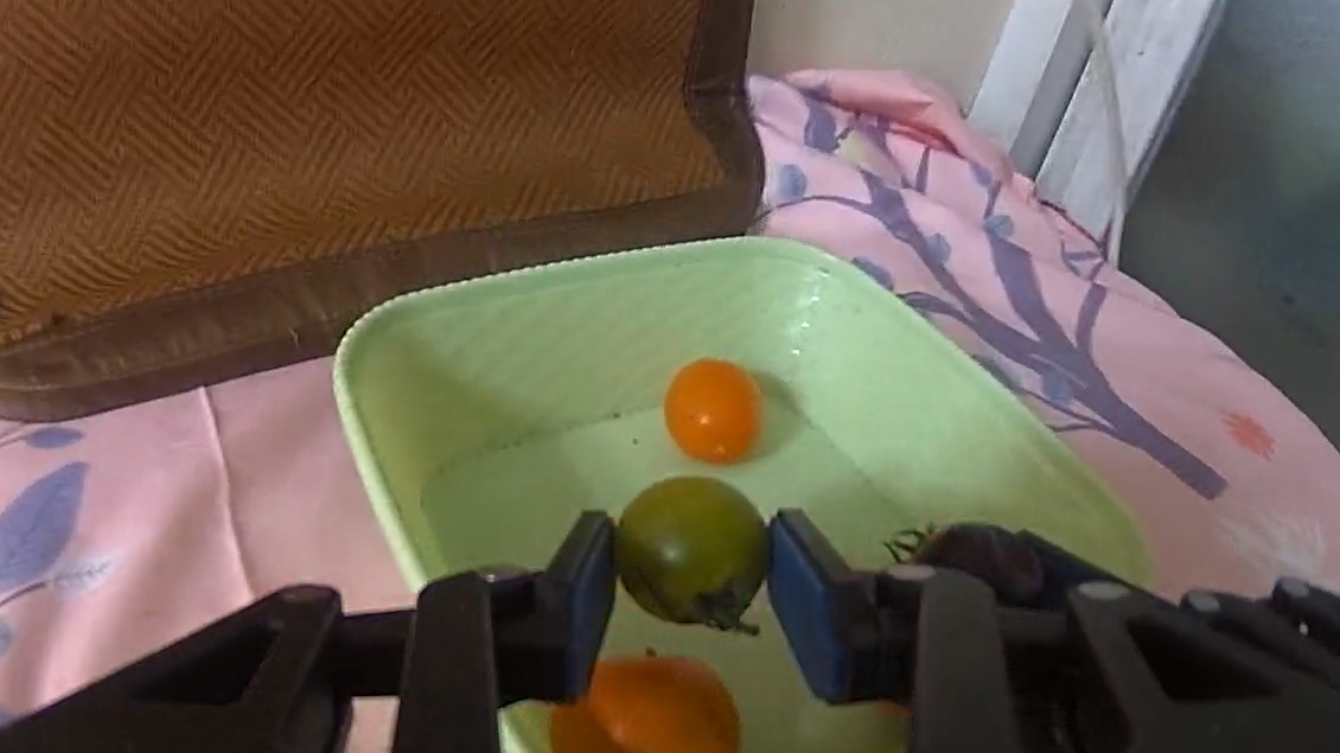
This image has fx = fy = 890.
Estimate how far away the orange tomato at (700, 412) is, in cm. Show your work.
Physical size ≈ 2.9 cm
Endpoints: (663, 412), (763, 412)
Size in pixels = 763 - 663 = 100 px
Distance from the camera = focal length × physical size / size in pixels = 890 × 2.9 / 100 = 25.8 cm
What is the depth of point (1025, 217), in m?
0.481
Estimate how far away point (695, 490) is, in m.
0.146
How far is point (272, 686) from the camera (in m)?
0.072
